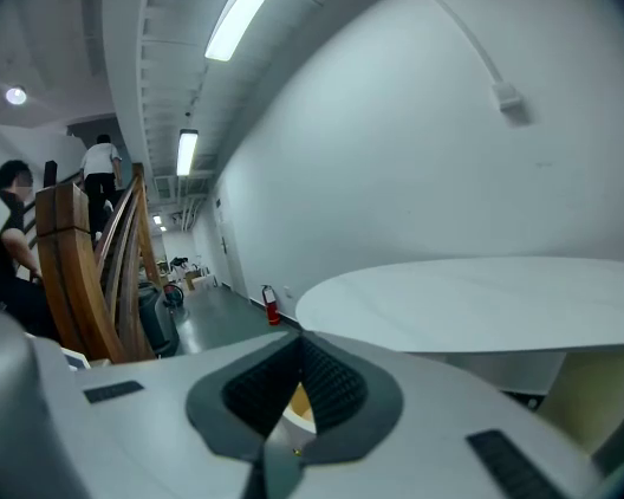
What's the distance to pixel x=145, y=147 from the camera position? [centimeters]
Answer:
149.9 centimeters
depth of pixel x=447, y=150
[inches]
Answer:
22.1 inches
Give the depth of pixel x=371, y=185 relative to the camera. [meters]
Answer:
0.857 meters
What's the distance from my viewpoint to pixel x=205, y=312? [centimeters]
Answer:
265.3 centimeters
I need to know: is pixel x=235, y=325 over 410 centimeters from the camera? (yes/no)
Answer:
No
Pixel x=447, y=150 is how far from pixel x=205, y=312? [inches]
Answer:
136.6 inches
